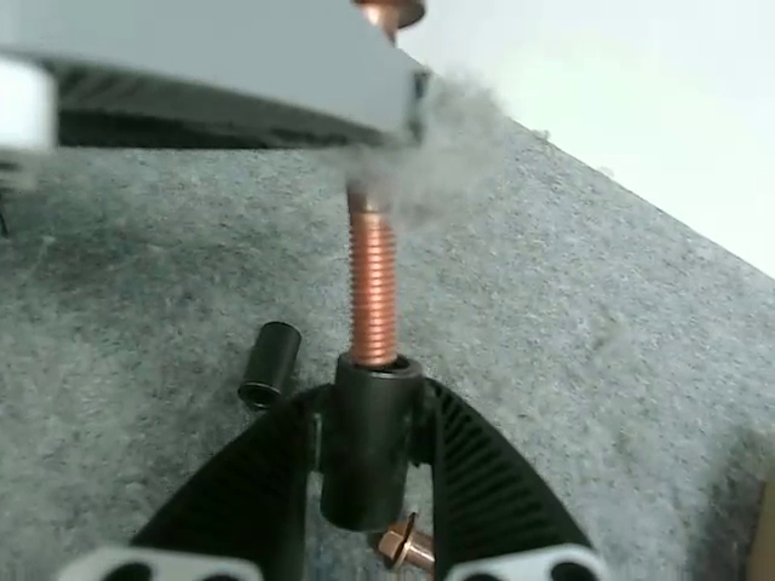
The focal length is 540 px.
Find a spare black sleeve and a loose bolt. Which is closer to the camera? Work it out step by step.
Spare black sleeve: pixel (268, 362), depth ≈ 21.1 cm
Loose bolt: pixel (407, 545), depth ≈ 17.6 cm
Depths: 17.6 < 21.1
Closer: loose bolt
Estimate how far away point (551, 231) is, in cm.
36.0
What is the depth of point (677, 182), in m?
0.410
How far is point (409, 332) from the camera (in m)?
0.260
